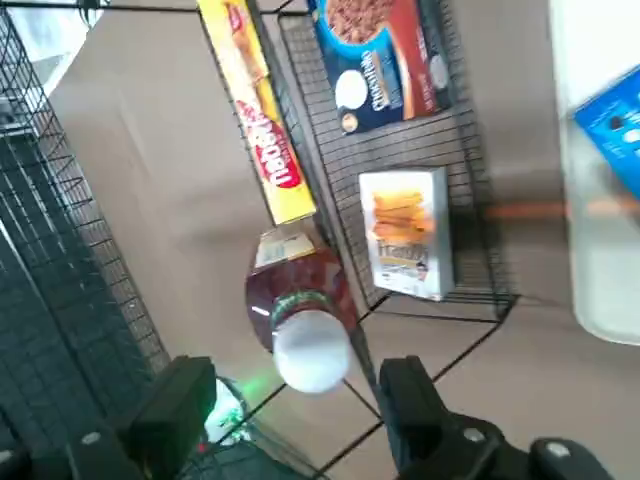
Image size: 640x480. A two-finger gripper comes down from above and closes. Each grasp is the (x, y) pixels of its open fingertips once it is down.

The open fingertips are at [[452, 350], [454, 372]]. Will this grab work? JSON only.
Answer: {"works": true}

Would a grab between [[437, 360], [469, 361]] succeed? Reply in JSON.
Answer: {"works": true}

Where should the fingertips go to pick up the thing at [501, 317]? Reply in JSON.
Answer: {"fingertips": [[443, 348], [467, 371]]}

